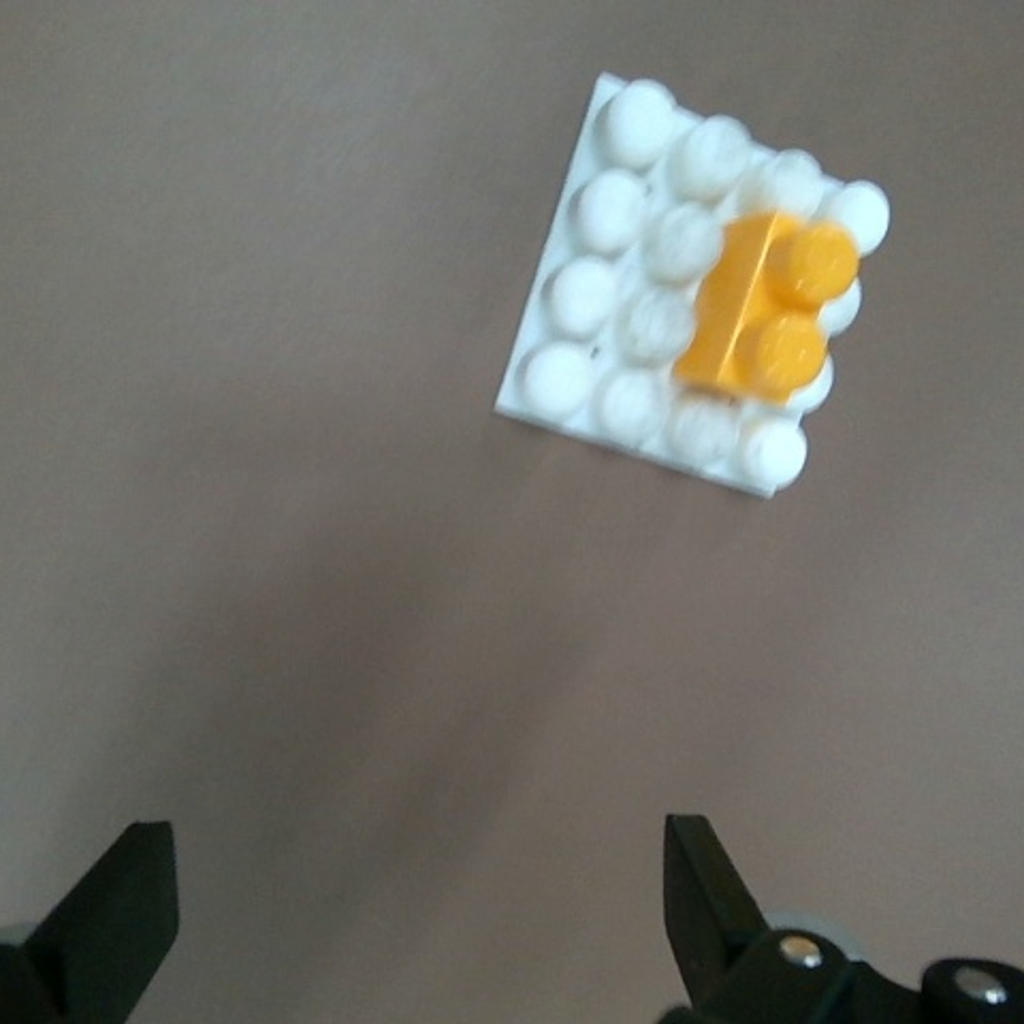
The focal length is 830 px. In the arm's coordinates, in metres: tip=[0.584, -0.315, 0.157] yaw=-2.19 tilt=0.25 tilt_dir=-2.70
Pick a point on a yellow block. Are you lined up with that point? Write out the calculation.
Yellow block: pixel (784, 265)
Spot straight below the gripper: (357, 596)
Gap right in the image ≈ 0.148 m
Gap up in the image ≈ 0.120 m
Image right, in the arm's axes = (cos(yaw), sin(yaw)) = (cos(-2.19), sin(-2.19)) = (-0.580, -0.814)
Image up, in the arm's axes = (-sin(yaw), cos(yaw)) = (0.814, -0.580)
Move = gap right · image right + gap up · image up = 0.148 · (-0.580, -0.814) + 0.120 · (0.814, -0.580) = (0.012, -0.190) m
Target = tip + move = (0.584, -0.315) + (0.012, -0.190) = (0.596, -0.505) m
Distance to move = √(0.012² + (-0.190)²) = 0.190 m
Lined up (within 0.02 m)? 0.190 ≥ 0.02, so no
